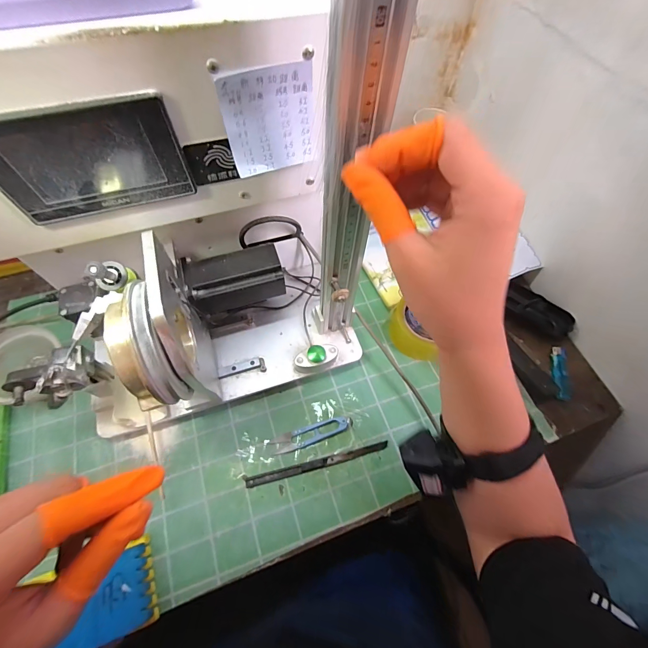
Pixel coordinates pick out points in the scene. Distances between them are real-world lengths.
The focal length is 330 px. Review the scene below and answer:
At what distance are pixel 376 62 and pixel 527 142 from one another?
398 millimetres

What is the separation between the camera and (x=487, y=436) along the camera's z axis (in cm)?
24.4

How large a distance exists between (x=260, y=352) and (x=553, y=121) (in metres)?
0.492

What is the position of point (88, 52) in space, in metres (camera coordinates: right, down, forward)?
(-0.146, -0.168, 0.204)

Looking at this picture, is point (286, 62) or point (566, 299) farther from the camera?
point (566, 299)

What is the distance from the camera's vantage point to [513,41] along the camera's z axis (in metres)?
0.452

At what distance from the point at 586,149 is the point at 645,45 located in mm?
96

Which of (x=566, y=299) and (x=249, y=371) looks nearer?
(x=249, y=371)

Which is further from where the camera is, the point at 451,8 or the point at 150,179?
the point at 451,8

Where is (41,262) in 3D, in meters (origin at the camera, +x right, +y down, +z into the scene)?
(-0.319, -0.069, 0.371)

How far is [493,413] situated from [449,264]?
4.81 inches

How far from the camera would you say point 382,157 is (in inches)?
7.11

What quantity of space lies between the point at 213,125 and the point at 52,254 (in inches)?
10.32

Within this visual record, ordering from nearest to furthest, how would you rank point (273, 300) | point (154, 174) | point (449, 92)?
point (154, 174), point (273, 300), point (449, 92)

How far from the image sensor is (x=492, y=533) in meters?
0.287

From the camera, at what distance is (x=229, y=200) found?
330 millimetres

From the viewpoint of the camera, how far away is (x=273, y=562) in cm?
36.3

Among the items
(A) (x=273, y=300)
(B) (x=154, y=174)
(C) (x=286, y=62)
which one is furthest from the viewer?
(A) (x=273, y=300)

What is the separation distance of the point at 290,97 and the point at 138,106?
11.2 cm

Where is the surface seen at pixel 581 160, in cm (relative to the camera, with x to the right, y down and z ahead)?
(31.7, -20.2, 40.5)

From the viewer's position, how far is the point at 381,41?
0.170 m

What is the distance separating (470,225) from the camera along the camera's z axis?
173mm

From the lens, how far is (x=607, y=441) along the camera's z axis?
0.481 meters
